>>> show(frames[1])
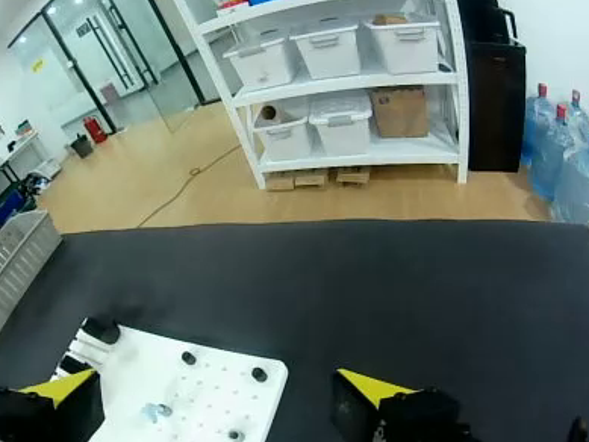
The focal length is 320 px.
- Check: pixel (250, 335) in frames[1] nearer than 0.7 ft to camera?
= No.
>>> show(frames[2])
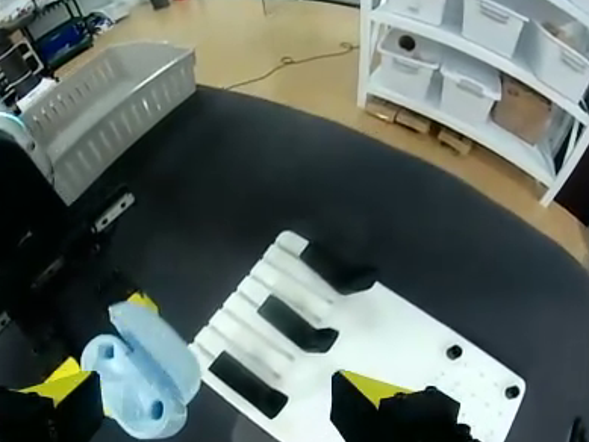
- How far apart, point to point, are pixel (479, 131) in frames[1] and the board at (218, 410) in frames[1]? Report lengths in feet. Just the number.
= 5.4
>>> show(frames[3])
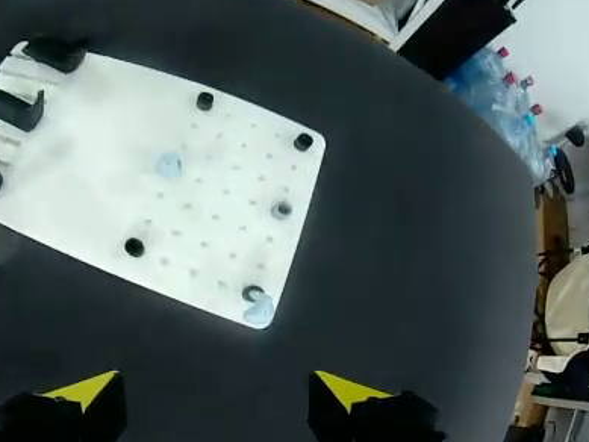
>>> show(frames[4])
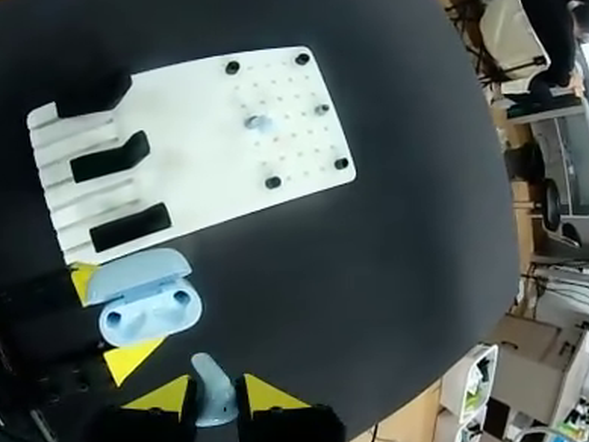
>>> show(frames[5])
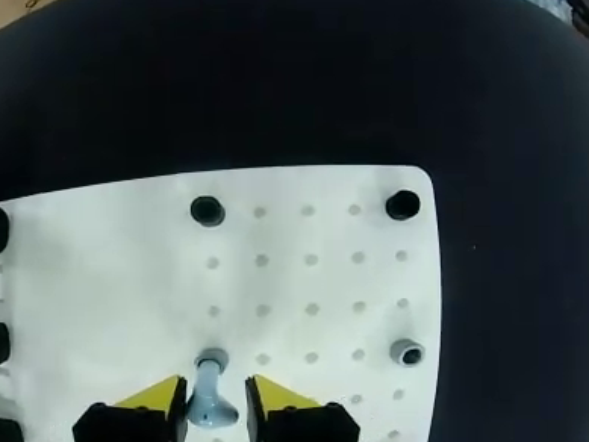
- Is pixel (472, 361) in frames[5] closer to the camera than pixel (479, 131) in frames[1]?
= Yes.
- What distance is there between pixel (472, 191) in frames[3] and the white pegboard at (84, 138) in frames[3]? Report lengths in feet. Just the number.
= 1.3
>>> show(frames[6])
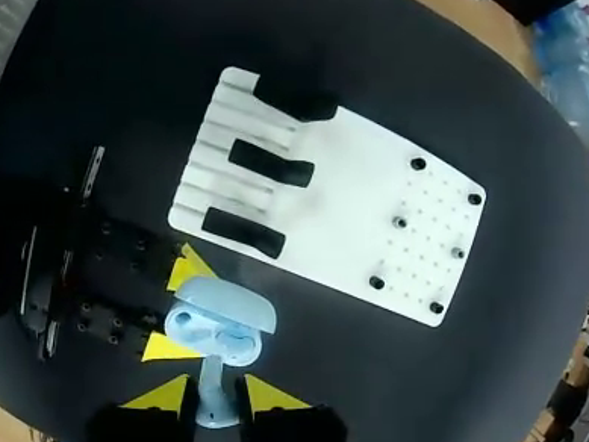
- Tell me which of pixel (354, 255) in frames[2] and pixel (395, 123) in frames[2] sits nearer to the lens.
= pixel (354, 255) in frames[2]
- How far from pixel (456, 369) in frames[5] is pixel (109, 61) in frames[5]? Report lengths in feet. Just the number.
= 0.8
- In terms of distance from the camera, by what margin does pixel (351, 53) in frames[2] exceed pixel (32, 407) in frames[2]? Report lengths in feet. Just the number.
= 6.7
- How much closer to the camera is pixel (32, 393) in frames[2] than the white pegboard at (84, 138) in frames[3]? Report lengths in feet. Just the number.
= 0.4
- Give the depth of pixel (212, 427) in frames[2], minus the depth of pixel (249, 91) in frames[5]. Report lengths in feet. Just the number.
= 0.2
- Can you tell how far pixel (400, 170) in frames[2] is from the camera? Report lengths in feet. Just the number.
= 1.2
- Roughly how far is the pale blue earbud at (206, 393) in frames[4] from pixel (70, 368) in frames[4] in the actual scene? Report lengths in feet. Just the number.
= 0.3
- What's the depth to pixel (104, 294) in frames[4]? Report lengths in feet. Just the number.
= 0.4
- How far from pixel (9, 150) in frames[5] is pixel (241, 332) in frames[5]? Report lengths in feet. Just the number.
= 0.6
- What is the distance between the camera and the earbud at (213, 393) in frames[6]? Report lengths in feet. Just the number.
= 0.3
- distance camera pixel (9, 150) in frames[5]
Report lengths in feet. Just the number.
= 0.4
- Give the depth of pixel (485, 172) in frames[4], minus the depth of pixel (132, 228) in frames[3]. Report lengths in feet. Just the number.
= 0.9
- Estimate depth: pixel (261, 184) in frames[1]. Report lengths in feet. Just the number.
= 6.1
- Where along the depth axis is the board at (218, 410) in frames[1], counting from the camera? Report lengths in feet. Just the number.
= 0.8
